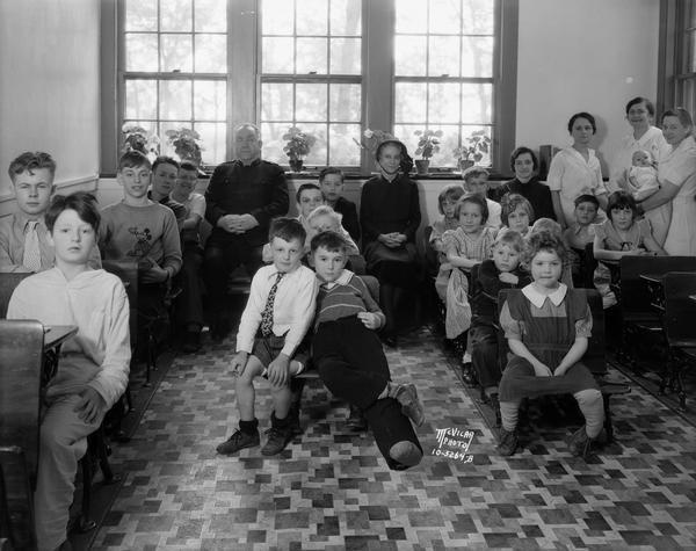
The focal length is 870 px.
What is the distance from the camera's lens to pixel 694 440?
4.00m

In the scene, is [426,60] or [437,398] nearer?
[437,398]

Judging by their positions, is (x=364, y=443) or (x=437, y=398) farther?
(x=437, y=398)

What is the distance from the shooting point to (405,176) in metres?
6.78

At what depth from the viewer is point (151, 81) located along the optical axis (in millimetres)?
7309

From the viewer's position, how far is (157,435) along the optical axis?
403 cm

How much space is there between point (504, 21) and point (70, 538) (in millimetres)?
5689

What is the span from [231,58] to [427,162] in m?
1.84

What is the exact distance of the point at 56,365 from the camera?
8.51 ft

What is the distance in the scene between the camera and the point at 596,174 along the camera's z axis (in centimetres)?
667

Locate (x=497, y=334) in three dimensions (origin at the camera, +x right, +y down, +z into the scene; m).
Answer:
(0.76, 0.30, 4.45)

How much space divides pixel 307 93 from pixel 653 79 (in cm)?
289

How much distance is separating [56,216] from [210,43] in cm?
464

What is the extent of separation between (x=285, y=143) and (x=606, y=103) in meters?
2.71

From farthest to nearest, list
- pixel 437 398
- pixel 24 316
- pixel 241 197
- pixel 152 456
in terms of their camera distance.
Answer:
pixel 241 197 → pixel 437 398 → pixel 152 456 → pixel 24 316

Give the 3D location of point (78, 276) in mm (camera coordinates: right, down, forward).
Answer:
(-911, 4, 2936)

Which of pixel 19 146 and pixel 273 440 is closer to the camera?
pixel 273 440

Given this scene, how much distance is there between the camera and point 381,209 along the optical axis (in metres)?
6.64

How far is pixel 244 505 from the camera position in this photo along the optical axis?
10.7 ft

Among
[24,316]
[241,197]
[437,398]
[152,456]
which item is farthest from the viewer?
[241,197]

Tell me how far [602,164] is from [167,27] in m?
3.82

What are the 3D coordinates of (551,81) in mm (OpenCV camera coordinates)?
(1703, -1620, 7270)

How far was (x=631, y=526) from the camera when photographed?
3078 millimetres
